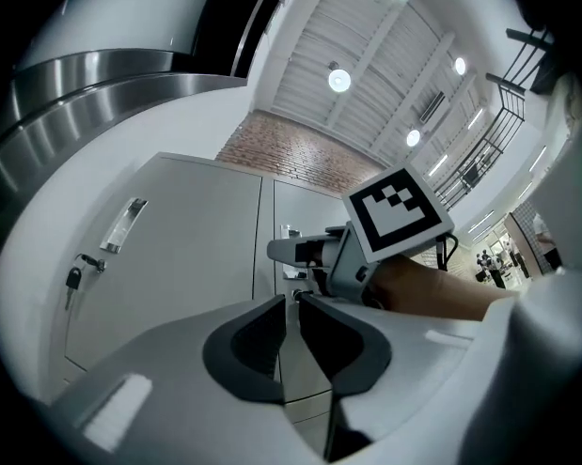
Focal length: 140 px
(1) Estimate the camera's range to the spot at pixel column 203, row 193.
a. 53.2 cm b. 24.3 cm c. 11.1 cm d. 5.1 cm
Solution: b
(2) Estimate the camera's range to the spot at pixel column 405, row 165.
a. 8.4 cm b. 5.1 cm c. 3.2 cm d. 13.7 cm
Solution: a
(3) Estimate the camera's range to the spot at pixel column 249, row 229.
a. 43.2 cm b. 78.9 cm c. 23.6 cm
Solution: c
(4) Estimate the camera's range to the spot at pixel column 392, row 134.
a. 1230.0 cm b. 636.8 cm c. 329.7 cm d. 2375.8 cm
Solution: c
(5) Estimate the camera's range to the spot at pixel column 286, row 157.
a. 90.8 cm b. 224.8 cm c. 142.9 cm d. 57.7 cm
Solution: c
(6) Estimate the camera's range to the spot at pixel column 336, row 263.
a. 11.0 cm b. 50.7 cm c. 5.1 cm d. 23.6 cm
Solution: a
